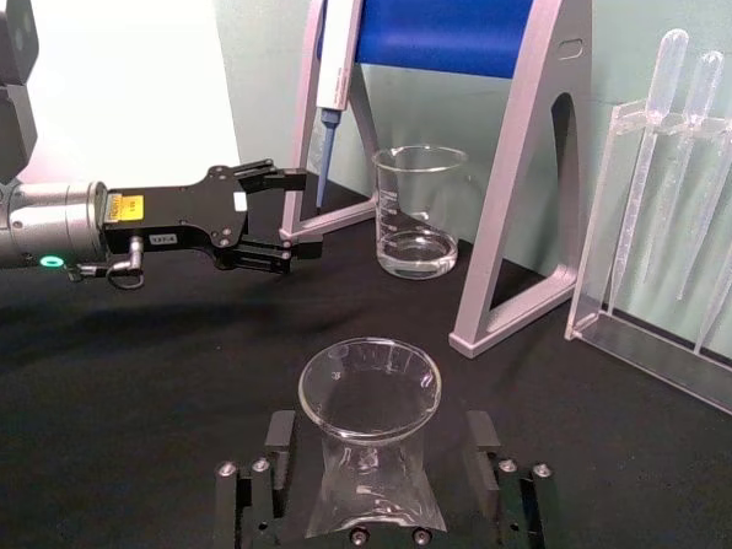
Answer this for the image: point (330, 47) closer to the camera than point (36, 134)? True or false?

False.

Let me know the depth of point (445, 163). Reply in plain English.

From the viewpoint of this photo, point (445, 163) is 49.0 cm away.

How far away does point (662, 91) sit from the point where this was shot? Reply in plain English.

From the viewpoint of this photo, point (662, 91) is 30.6 cm away.

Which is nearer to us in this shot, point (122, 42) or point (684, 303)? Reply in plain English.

When point (122, 42) and point (684, 303) are compared by distance to the camera, the closer is point (684, 303).

